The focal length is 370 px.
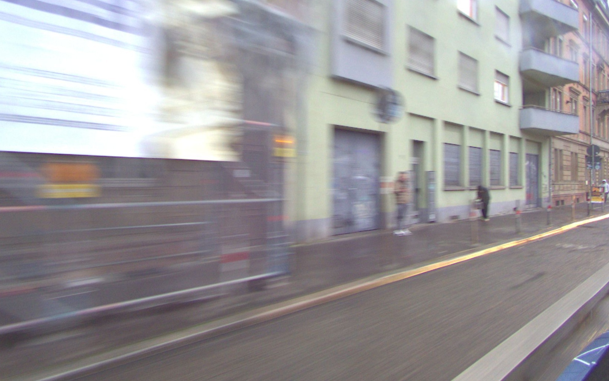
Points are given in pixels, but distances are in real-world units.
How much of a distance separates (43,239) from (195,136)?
279 centimetres

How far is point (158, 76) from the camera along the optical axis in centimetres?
390

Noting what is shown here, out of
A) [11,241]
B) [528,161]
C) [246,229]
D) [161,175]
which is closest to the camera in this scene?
[11,241]

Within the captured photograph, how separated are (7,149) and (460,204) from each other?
541 inches

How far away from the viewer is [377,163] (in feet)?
35.9

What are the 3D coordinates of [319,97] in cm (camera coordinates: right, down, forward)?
(36, -218, 889)

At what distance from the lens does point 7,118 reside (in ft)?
9.92

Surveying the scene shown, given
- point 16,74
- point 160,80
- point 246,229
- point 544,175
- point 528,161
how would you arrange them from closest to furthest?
point 16,74
point 160,80
point 246,229
point 528,161
point 544,175

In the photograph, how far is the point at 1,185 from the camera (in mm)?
5050

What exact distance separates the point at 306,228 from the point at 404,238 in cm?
258

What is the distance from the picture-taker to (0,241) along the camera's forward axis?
4.88m

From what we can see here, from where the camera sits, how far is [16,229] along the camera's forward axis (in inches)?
196

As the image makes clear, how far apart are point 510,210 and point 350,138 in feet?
36.0

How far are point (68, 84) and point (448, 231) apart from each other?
9.86m

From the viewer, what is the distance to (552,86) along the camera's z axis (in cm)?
2142

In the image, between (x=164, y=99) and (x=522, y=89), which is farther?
(x=522, y=89)

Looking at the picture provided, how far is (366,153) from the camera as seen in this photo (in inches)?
417

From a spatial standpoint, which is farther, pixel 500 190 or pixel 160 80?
pixel 500 190

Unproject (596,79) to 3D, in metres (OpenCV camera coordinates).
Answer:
(23.40, -8.58, 29.94)

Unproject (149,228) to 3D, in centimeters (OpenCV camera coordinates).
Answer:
(-266, 62, 620)

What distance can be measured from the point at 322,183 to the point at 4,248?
620cm

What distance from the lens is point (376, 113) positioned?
665 centimetres

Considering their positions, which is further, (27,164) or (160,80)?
(27,164)
